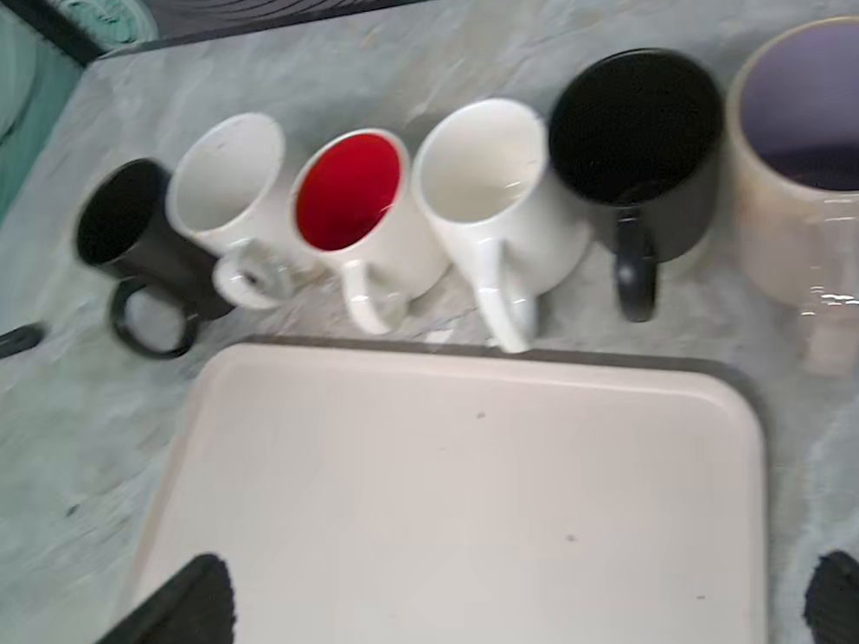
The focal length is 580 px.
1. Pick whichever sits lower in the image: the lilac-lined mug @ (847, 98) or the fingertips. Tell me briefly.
The fingertips are lower in the image.
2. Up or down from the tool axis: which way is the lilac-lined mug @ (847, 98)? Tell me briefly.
The gripper should go up.
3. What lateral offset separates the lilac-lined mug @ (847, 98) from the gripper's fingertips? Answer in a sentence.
The TCP must translate sideways to align with the lilac-lined mug @ (847, 98), by 16.5 centimeters right.
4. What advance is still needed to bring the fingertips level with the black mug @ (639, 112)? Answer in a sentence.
For the fingertips to be even with the black mug @ (639, 112), the arm must advance 26.5 centimeters.
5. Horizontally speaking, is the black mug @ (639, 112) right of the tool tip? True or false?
True
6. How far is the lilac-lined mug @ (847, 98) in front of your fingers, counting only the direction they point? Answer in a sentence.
Depth-wise, along the approach, the lilac-lined mug @ (847, 98) lies in front of the fingers by 22.3 centimeters.
